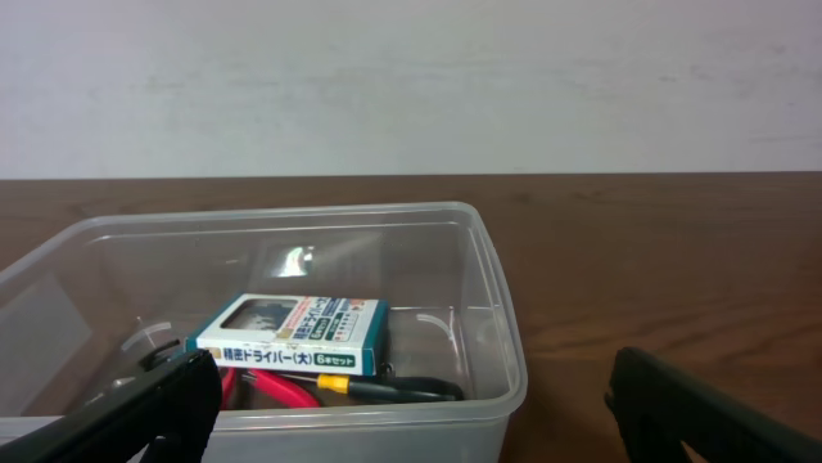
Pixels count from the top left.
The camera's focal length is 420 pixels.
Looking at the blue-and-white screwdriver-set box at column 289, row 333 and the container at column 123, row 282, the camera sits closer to the blue-and-white screwdriver-set box.
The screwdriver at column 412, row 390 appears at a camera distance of twenty-seven centimetres.
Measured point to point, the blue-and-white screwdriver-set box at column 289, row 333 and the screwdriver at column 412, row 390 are nine centimetres apart.
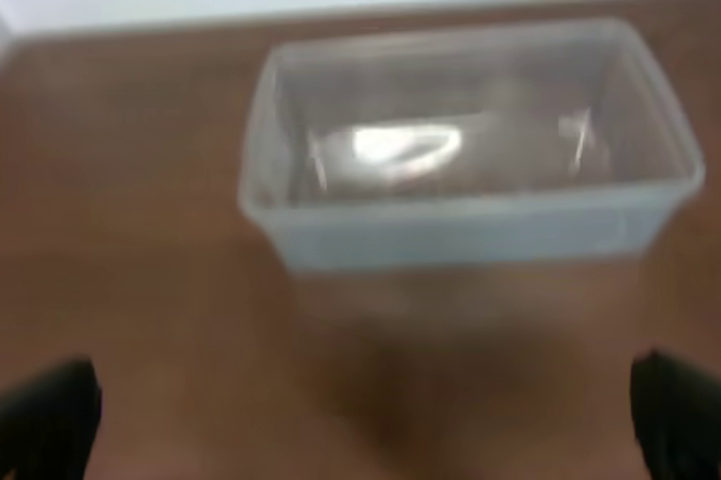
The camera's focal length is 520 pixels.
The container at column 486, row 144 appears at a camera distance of fifty-one centimetres.
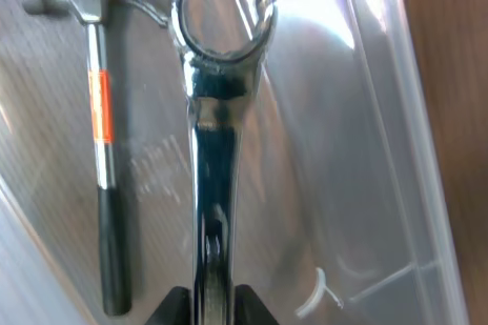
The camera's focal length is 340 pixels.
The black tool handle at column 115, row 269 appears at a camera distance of twenty-one centimetres.
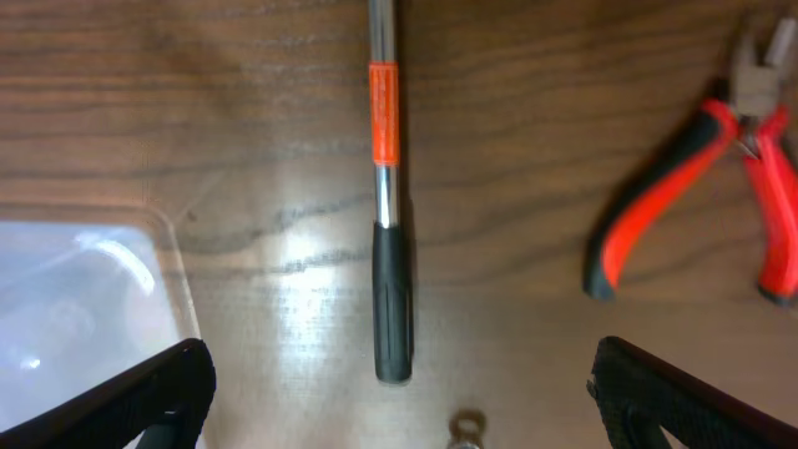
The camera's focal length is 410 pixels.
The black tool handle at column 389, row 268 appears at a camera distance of seventeen centimetres.
